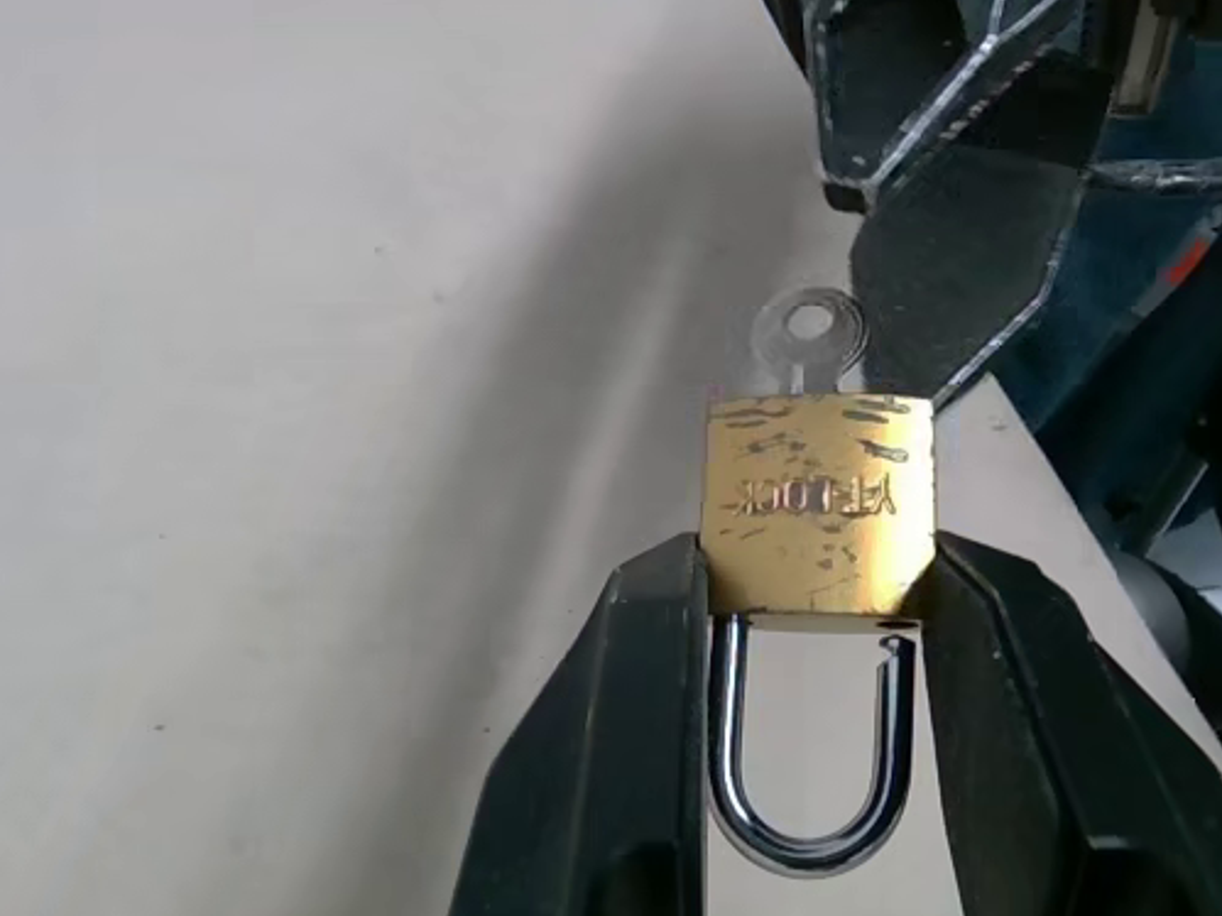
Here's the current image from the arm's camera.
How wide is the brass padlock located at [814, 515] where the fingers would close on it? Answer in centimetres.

roughly 2.2cm

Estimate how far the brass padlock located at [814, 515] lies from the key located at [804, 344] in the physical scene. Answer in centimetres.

roughly 2.3cm

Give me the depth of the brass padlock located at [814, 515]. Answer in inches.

roughly 3.6in

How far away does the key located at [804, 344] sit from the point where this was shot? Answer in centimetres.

roughly 10.6cm

